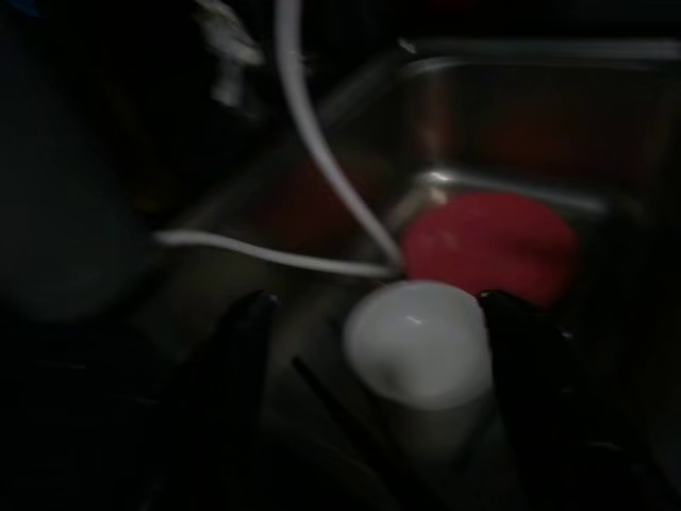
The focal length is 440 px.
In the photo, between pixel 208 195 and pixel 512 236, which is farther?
pixel 512 236

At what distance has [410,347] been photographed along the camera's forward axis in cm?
43.4

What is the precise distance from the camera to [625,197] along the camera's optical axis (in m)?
0.534

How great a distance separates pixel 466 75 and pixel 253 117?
272mm

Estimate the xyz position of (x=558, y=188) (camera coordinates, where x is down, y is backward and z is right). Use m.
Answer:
(-0.087, -0.577, 0.294)

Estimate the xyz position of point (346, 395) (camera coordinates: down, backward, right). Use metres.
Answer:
(0.146, -0.441, 0.006)

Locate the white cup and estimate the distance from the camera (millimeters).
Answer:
(421, 356), 426 millimeters

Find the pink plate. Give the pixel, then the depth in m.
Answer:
(488, 244), 0.541 m

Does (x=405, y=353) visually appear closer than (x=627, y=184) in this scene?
Yes

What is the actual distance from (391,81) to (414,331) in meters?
0.312

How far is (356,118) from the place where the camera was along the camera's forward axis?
0.512m

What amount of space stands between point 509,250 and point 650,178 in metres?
0.181

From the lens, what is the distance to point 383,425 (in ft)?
1.354

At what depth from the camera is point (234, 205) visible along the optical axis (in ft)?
1.337

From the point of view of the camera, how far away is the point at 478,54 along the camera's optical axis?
0.527 metres

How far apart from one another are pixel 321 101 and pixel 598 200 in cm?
37.7

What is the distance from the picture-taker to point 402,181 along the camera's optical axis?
0.612 metres

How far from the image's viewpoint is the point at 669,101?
1.455 feet
